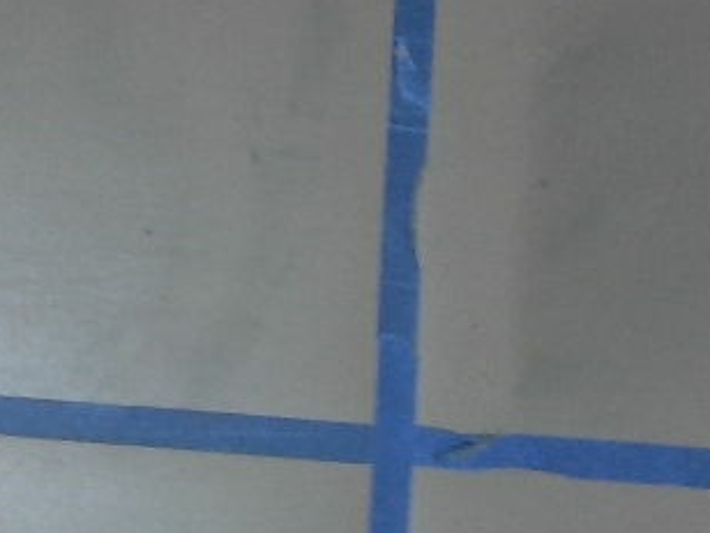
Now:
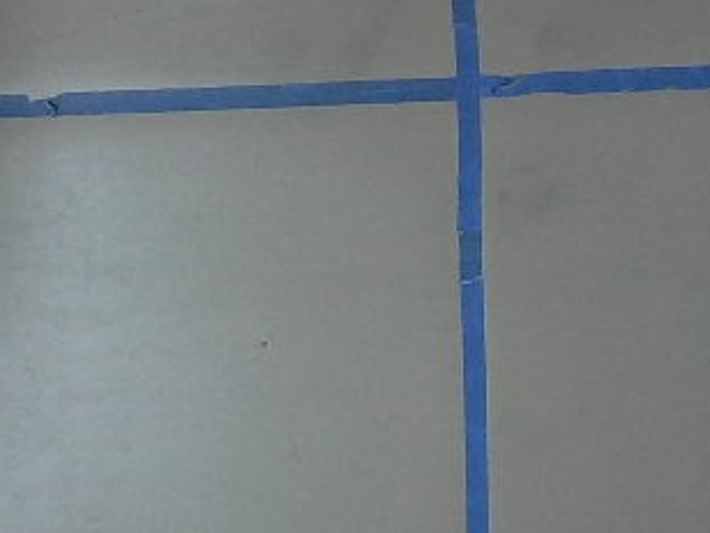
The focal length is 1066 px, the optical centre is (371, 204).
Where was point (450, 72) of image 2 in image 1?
[365, 416]
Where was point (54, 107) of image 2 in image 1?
out of view
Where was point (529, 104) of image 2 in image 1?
[497, 487]
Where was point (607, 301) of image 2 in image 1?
out of view
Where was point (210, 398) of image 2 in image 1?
out of view
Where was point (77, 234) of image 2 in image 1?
out of view
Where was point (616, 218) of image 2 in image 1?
out of view
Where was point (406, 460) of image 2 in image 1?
out of view
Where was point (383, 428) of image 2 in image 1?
out of view
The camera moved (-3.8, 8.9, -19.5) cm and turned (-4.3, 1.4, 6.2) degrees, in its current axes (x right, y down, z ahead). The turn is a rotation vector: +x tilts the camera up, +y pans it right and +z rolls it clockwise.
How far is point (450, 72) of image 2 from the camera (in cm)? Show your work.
Same point in image 1: (365, 416)
Lens distortion: small
Without the rotation = (365, 416) rotated by (4.3, -1.4, -6.2) degrees = (358, 335)
Shift in y = 335 − 72 = 263 px
Pixels from centre = 335 − 204 = 131 px
Depth = (focal length × move down − pixels from centre × move ahead) / shift = (1066 × 8.9 − 131 × (-19.5)) / 263 = (9487.4 − (-2554.5)) / 263 = 12041.9 / 263 = 45.8 cm
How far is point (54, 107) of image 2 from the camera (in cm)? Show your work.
Same point in image 1: out of view, so can't triangulate
Estimated depth ≈ 46.3 cm
